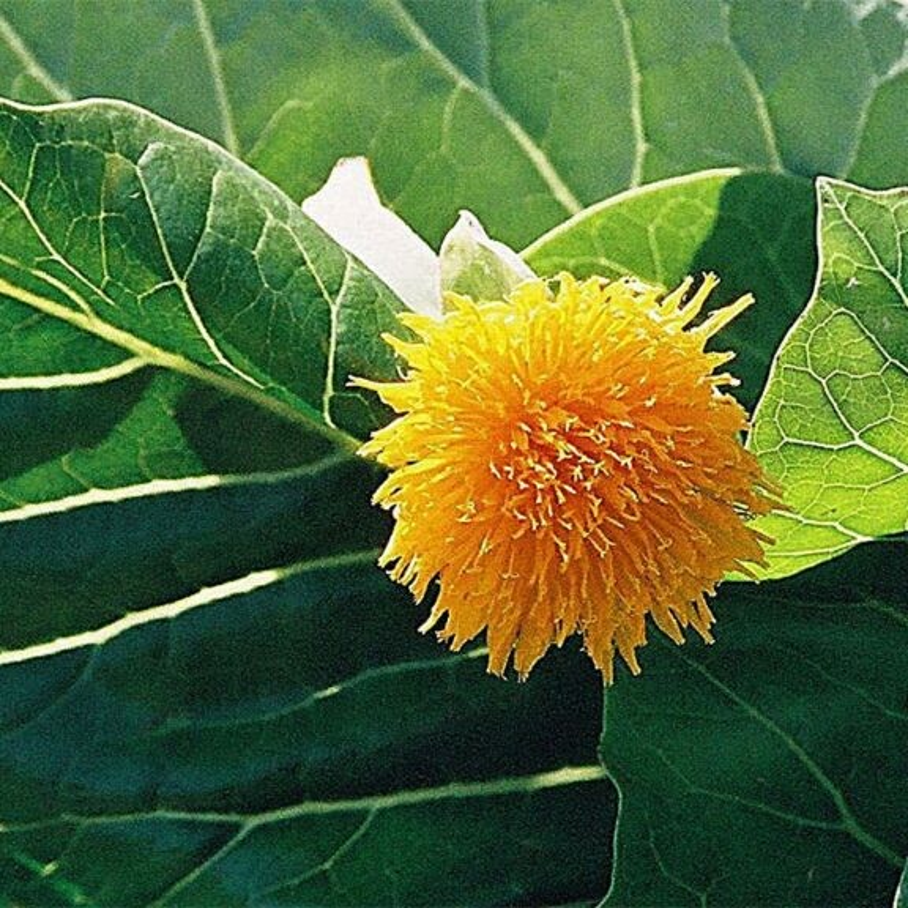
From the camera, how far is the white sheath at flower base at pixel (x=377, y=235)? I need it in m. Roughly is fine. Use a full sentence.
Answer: The camera sees the white sheath at flower base at pixel (x=377, y=235) at a depth of 0.31m.
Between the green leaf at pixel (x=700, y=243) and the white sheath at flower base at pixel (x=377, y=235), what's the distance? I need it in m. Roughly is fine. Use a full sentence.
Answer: The distance from the green leaf at pixel (x=700, y=243) to the white sheath at flower base at pixel (x=377, y=235) is 0.04m.
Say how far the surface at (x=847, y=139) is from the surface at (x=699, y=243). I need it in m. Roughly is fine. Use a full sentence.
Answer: distance from the surface at (x=847, y=139) to the surface at (x=699, y=243) is roughly 0.03m
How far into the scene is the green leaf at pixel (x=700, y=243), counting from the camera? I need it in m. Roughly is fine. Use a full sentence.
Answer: From the look of it, the green leaf at pixel (x=700, y=243) is 0.32m from the camera.
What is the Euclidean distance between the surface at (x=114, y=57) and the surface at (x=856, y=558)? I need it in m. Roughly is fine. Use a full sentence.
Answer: A straight line from the surface at (x=114, y=57) to the surface at (x=856, y=558) would be 0.12m long.
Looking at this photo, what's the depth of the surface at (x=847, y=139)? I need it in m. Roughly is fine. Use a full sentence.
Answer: The range from the camera to the surface at (x=847, y=139) is 0.32m.
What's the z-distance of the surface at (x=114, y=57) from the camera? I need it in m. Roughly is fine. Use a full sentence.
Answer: The surface at (x=114, y=57) lies at roughly 0.34m from the camera.
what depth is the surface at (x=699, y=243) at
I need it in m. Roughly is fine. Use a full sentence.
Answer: The surface at (x=699, y=243) appears at a camera distance of 0.32m.
